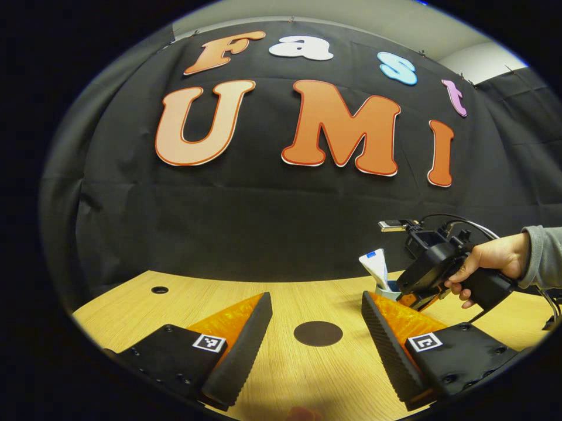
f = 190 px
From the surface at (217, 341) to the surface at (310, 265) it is 55.3 cm.
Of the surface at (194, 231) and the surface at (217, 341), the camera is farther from the surface at (194, 231).
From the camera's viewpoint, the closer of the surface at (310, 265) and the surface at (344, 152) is the surface at (344, 152).
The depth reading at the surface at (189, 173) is 48.5 cm.
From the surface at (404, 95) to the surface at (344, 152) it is 39.2 cm.
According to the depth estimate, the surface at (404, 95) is 45.2 cm from the camera.
